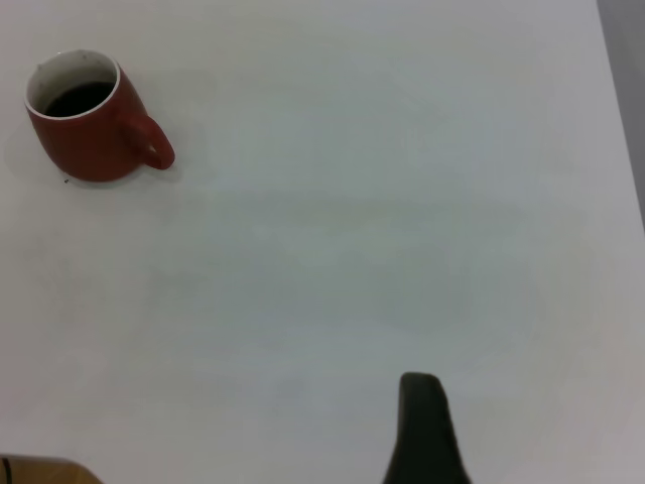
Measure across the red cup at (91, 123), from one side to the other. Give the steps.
Actual size ≈ 9.7 cm
Opposite edges: (46, 153), (138, 94)
Size in the image = √((138 - 46)² + (153 - 94)²) = 109 px
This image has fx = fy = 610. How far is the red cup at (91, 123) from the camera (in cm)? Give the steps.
Distance from the camera = focal length × actual size / size in the image = 610 × 9.7 / 109 = 54.3 cm
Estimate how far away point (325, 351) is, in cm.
49.6
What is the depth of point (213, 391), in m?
0.481
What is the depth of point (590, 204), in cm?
56.3
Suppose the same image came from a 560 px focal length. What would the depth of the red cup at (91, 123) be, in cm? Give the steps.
Distance from the camera = focal length × actual size / size in the image = 560 × 9.7 / 109 = 49.8 cm
